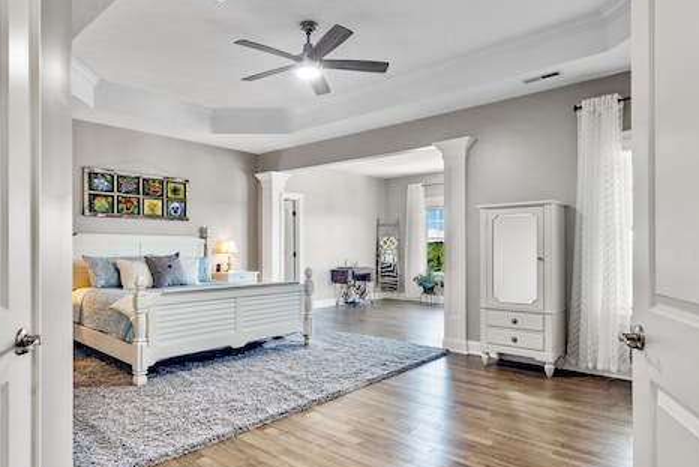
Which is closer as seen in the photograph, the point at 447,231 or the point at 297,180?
the point at 447,231

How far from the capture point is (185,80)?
4.78 meters

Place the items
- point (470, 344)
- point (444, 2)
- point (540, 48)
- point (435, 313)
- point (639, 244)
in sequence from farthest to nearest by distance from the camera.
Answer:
point (435, 313) → point (470, 344) → point (540, 48) → point (444, 2) → point (639, 244)

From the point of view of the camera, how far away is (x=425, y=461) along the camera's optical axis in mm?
2336

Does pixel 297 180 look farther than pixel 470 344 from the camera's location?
Yes

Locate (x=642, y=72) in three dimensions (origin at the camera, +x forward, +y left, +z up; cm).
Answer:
(119, -72, 39)

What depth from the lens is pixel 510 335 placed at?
4271mm

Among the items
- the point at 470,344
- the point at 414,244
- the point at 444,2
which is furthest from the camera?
the point at 414,244

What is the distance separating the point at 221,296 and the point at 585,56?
3.72m

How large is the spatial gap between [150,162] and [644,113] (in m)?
5.82

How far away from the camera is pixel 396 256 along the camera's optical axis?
972 centimetres

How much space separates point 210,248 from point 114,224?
4.70 feet

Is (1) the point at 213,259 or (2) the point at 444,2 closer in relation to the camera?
(2) the point at 444,2

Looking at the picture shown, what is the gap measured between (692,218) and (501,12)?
10.5 ft

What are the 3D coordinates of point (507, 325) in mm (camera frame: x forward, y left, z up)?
(4295, -1478, -877)

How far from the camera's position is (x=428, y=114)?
5.27 meters

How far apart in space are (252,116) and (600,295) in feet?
14.7

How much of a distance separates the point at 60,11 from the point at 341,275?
23.6 ft

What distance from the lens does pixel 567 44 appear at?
12.8 feet

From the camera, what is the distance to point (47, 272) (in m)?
1.32

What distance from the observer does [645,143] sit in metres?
1.16

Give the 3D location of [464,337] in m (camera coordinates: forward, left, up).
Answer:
(4.85, -1.22, -1.13)

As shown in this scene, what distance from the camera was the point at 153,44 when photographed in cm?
391
